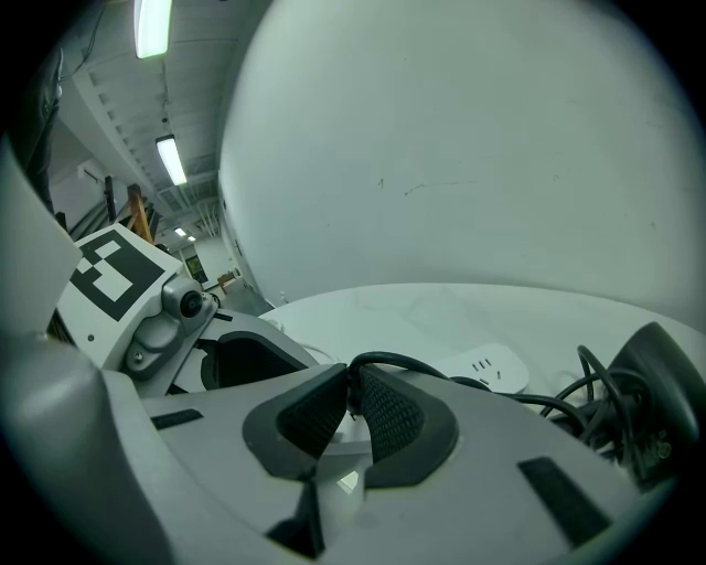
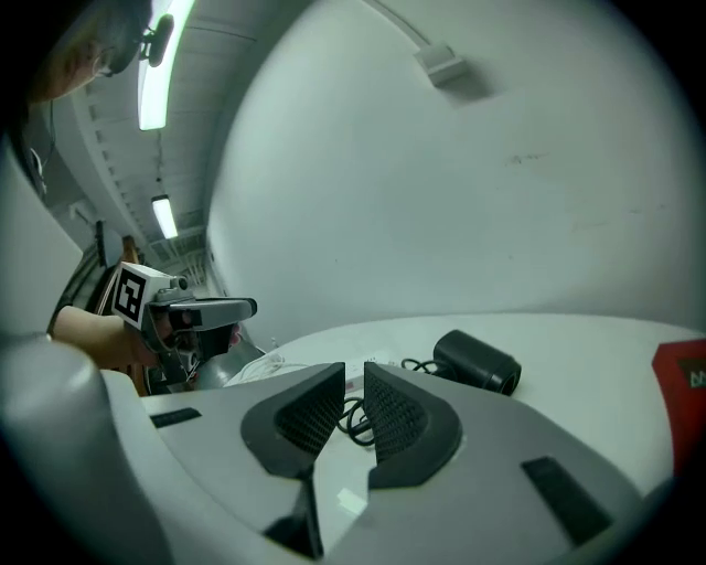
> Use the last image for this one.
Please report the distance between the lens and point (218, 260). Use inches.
~83.2 in
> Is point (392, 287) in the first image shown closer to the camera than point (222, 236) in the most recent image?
yep
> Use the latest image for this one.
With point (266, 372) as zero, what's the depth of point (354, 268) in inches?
~5.6 in
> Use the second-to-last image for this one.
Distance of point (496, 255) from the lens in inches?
~9.1 in
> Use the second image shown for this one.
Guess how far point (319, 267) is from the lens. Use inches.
~26.2 in
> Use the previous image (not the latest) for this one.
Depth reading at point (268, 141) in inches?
~23.1 in
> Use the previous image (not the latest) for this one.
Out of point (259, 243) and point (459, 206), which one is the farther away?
point (259, 243)
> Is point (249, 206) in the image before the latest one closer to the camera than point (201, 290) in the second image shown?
yep
